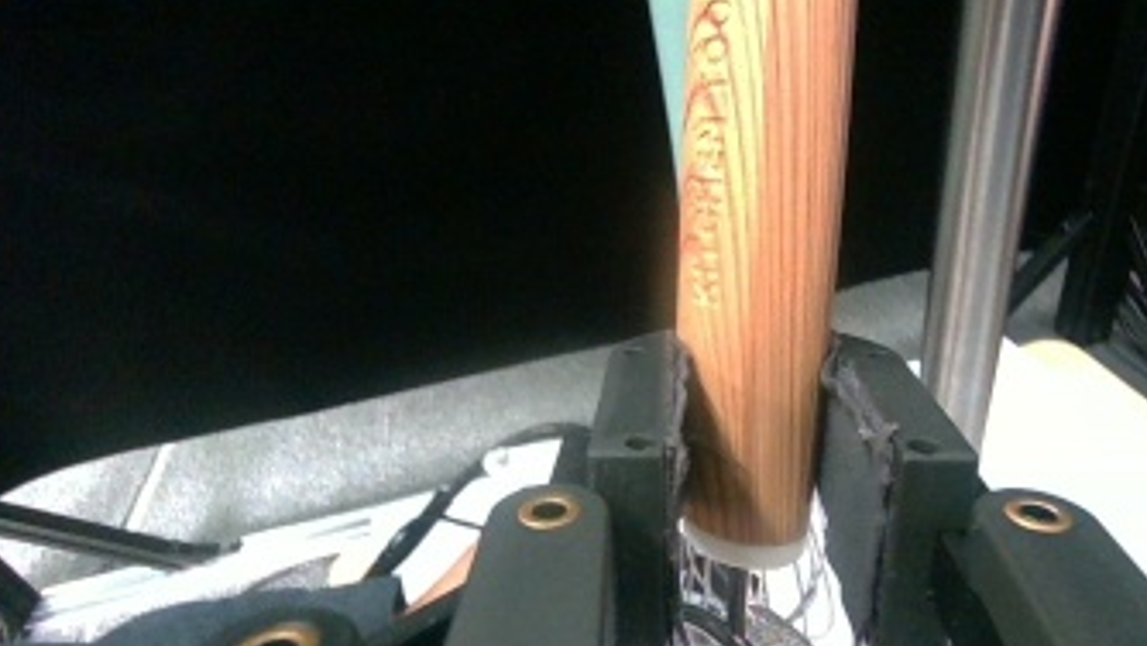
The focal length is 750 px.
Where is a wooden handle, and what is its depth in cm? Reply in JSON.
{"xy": [770, 29], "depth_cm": 8.7}
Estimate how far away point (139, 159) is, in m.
1.04
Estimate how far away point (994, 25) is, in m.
0.13
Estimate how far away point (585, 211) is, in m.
1.26
